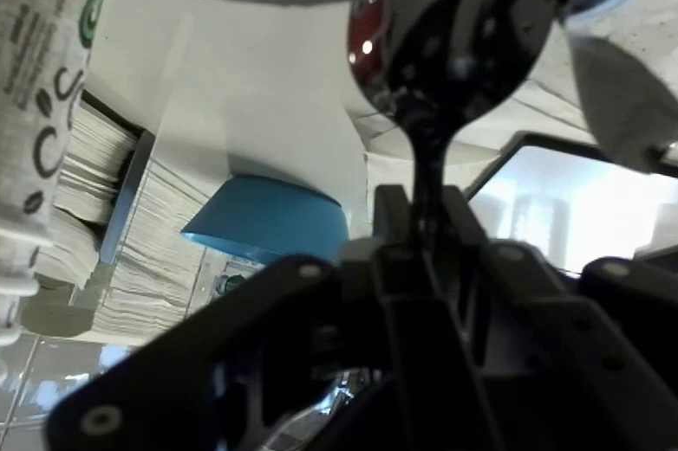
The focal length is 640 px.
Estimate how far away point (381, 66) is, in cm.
14.7
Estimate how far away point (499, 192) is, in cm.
39.7
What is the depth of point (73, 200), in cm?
46.7
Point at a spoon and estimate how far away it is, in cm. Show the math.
Pixel: (447, 40)
Endpoints: (349, 33), (488, 111)
Span in the image = √((488 - 349)² + (111 - 33)²) = 159 px
Actual span ≈ 3.8 cm
Distance from the camera = focal length · actual span / span in the image = 640 · 3.8 / 159 = 15.3 cm
